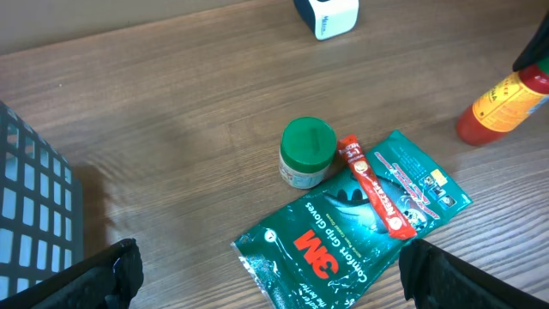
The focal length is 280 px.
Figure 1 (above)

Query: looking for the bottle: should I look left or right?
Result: right
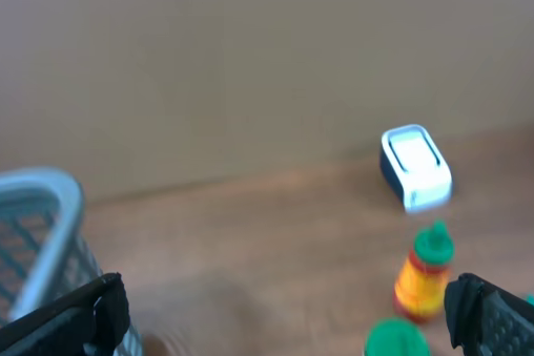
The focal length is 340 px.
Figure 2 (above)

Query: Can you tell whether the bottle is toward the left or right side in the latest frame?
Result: right
